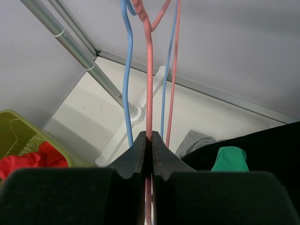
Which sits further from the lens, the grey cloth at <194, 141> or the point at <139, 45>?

the point at <139, 45>

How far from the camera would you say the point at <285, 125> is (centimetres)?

32.9 centimetres

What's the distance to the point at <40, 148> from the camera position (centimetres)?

54.7 centimetres

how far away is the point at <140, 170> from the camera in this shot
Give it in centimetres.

7.4 centimetres

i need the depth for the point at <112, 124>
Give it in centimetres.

58.6 centimetres

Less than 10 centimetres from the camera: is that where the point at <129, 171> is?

yes

